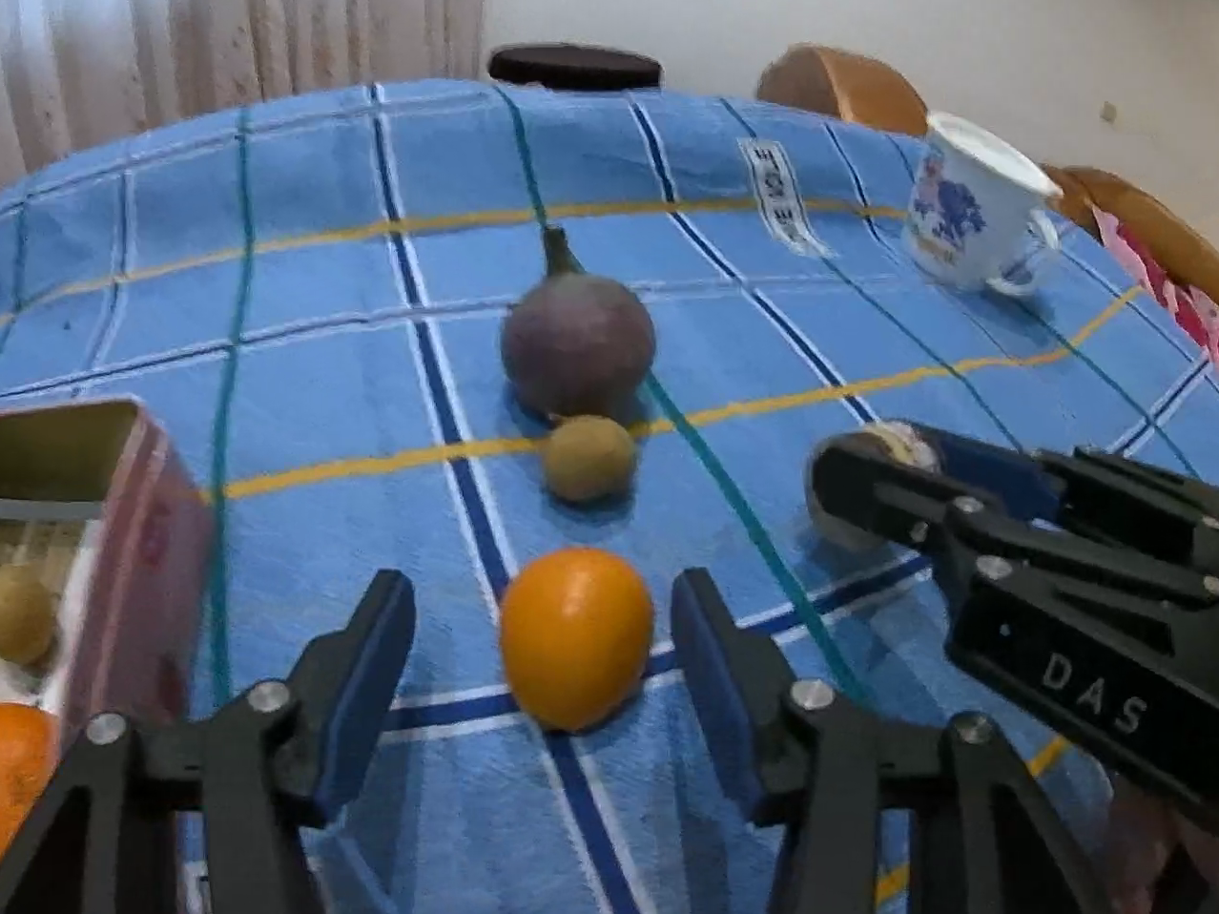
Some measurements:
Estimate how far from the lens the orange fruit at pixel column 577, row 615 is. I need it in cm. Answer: 11.2 cm or so.
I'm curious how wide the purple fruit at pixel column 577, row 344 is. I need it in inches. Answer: My estimate is 1.8 in.
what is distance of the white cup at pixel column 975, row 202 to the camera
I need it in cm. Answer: The white cup at pixel column 975, row 202 sits about 25.8 cm away.
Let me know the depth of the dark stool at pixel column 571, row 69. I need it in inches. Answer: I'd say 63.5 in.
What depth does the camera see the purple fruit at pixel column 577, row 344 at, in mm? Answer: About 167 mm.
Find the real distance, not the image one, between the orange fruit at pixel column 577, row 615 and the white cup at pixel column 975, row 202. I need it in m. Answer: Approximately 0.340 m.
